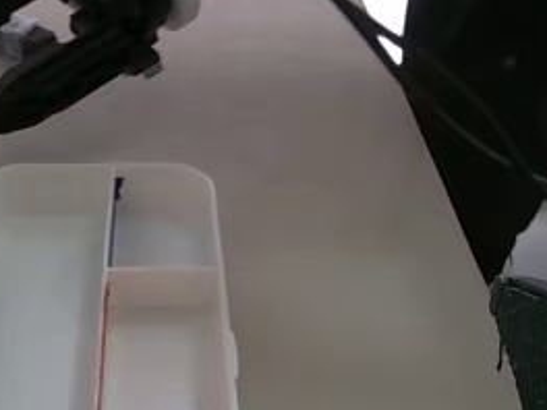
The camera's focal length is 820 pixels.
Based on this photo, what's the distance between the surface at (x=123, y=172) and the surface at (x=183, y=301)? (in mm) About 67 millimetres, straight-line.
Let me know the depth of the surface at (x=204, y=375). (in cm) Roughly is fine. I'd say 25 centimetres.
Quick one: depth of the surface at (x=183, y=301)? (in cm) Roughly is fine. About 27 centimetres.
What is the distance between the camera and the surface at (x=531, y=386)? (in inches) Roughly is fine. Roughly 4 inches from the viewpoint.
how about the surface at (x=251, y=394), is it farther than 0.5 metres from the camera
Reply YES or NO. NO
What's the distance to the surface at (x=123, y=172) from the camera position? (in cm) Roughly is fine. Around 31 centimetres.
